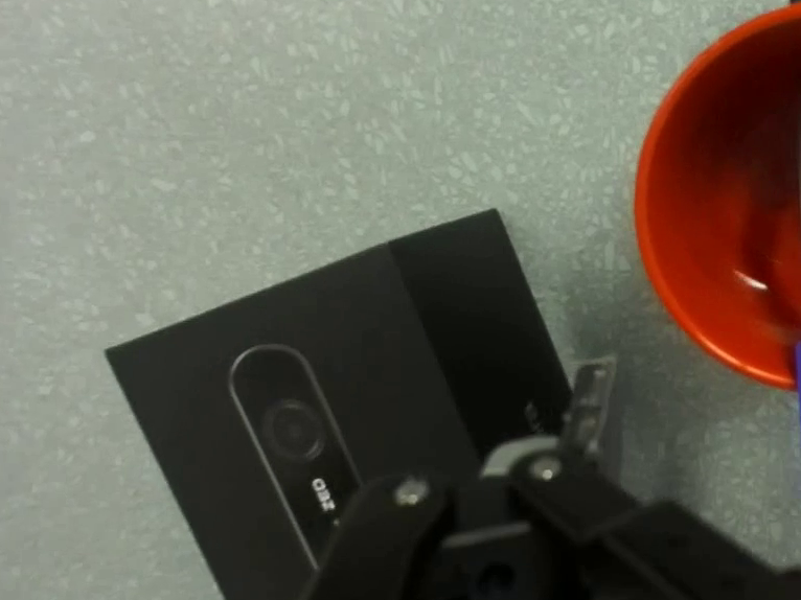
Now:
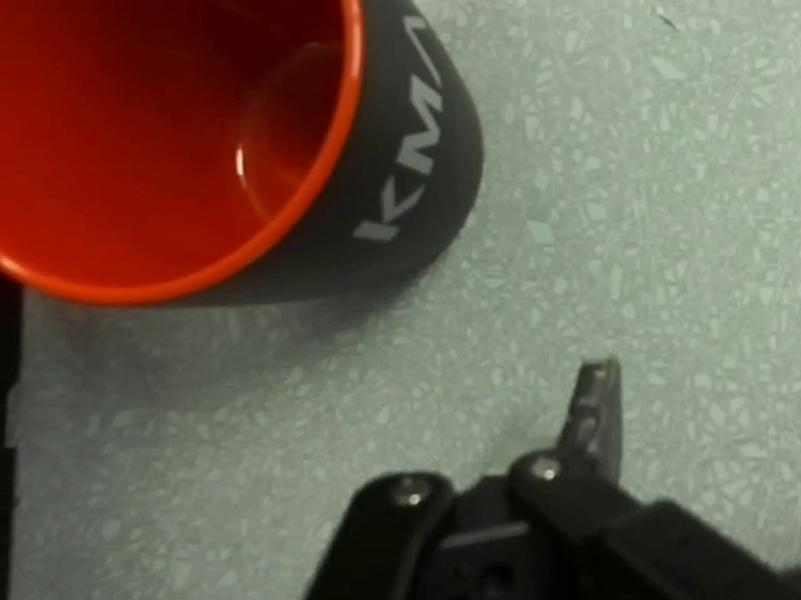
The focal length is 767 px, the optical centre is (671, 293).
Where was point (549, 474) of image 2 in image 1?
on the gripper
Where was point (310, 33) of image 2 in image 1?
[760, 96]
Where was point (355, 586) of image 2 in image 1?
on the gripper
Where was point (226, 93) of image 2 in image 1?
[717, 173]
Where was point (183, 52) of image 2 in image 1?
[707, 160]
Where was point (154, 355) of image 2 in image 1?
[689, 385]
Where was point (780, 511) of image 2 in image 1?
out of view
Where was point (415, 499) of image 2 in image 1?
on the gripper
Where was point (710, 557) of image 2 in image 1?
on the gripper
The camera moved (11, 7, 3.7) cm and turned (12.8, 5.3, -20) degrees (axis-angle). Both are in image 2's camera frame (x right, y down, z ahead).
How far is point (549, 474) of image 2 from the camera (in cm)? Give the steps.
Same point in image 1: it moves with the camera, so can't triangulate
Depth by eye: about 11.4 cm
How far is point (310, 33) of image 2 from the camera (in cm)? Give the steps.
Same point in image 1: (760, 96)
Lens distortion: small
Without the rotation = (760, 96) rotated by (-12.8, -5.3, 20) degrees = (719, 298)
Shift in x = 719 - 310 = 409 px
Pixels from centre = 719 - 671 = 48 px
Depth = (focal length * move right - pixels from centre * move ahead) / shift = (767 * 11 - 48 * 3.7) / 409 = (8437 - 177.6) / 409 = 8259.4 / 409 = 20.2 cm
